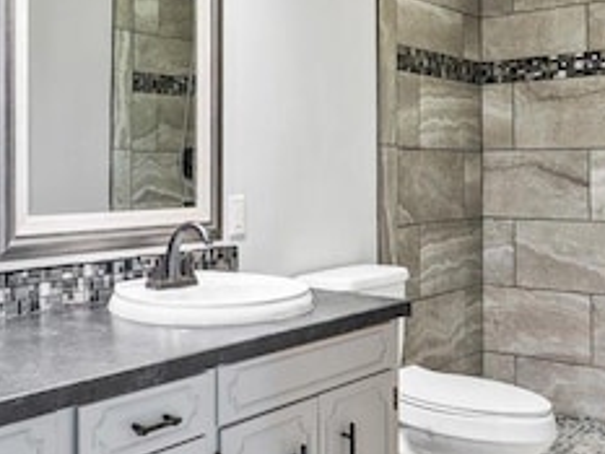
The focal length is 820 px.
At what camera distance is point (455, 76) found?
151 inches

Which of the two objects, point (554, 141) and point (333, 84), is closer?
point (333, 84)

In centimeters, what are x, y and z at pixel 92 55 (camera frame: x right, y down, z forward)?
(-56, -46, 212)

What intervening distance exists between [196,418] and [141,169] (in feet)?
2.71

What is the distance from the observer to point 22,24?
189 cm

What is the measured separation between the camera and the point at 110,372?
149 cm

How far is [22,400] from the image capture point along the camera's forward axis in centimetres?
131

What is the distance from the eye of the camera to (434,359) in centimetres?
365

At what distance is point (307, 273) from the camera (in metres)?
2.87

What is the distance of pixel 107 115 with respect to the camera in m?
2.17

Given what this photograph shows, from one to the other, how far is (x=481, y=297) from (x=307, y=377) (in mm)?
2192

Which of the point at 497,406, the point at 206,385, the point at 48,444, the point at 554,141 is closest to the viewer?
the point at 48,444

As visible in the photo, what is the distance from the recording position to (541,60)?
3880 mm

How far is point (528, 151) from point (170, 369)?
8.89 feet

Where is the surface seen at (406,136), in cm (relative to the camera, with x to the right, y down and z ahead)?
(40, -37, 344)

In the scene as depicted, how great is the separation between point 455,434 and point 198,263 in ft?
3.04

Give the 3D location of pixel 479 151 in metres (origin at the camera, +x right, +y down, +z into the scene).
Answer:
(0.79, -0.36, 4.04)

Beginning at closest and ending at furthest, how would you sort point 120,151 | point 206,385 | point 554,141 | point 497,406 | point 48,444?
point 48,444 → point 206,385 → point 120,151 → point 497,406 → point 554,141

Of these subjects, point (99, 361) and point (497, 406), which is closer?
point (99, 361)

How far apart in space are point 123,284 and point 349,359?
0.61 m

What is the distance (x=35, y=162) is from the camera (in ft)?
6.46

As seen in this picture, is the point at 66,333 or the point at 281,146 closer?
the point at 66,333

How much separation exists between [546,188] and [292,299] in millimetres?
2189
